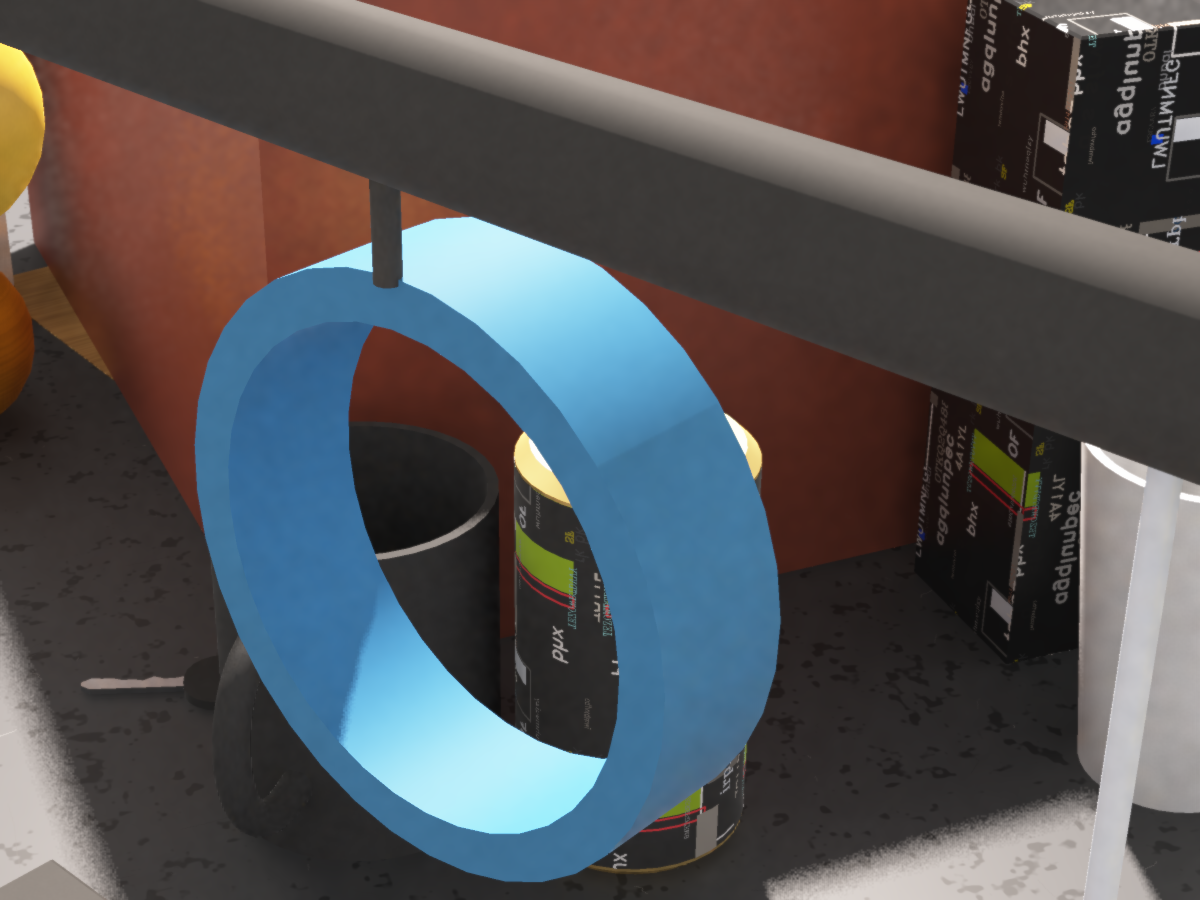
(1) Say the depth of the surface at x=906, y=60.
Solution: About 682 millimeters
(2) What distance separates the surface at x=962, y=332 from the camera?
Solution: About 206 millimeters
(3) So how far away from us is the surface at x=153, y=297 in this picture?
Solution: About 777 millimeters
